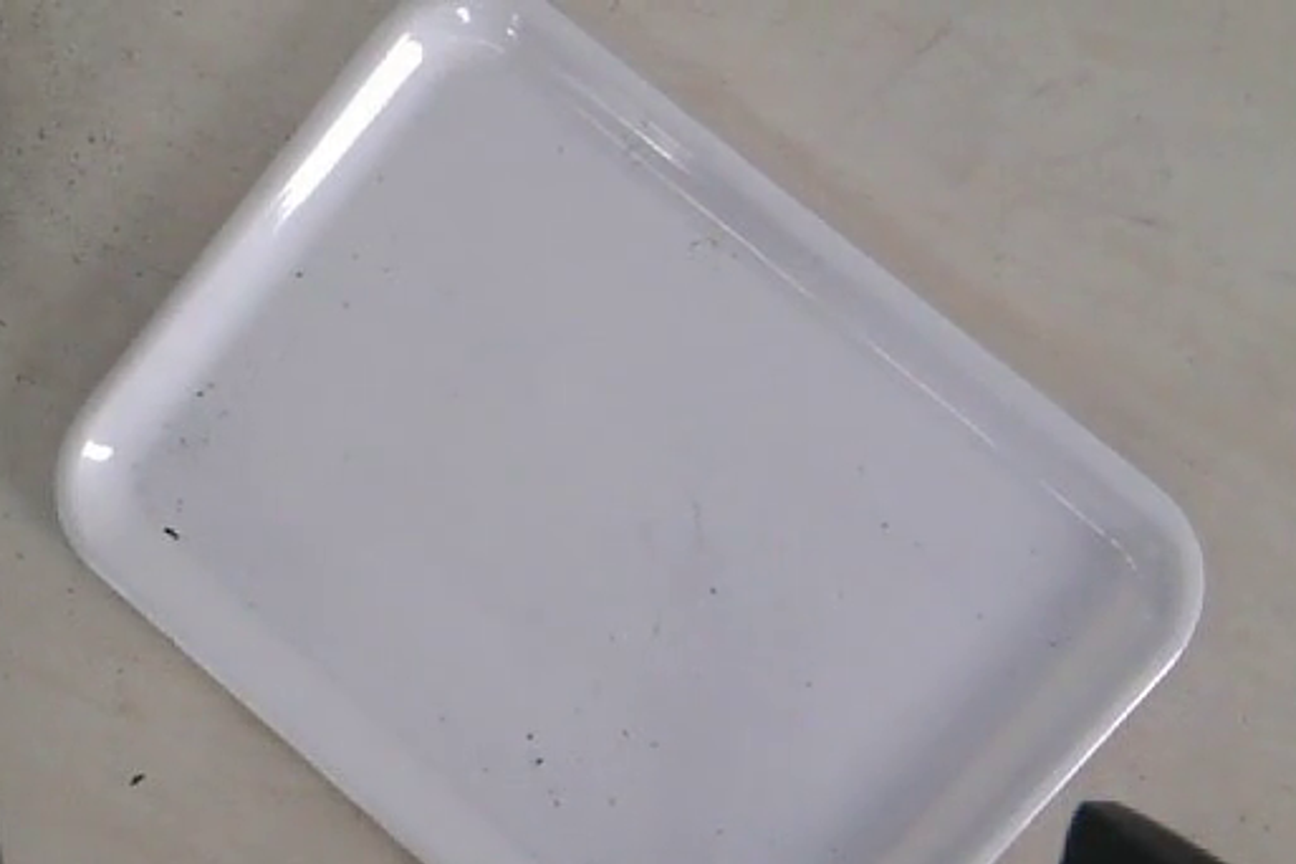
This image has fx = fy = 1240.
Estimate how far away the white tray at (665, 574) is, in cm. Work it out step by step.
Actual size ~ 25.7 cm
Edge pixels: (227, 225), (996, 850)
Size in pixels = sqrt((996 - 227)**2 + (850 - 225)**2) = 991 px
Distance from the camera = focal length * actual size / size in pixels = 1240 * 25.7 / 991 = 32.2 cm
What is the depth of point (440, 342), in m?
0.34
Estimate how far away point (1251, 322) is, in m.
0.31
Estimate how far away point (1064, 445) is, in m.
0.31
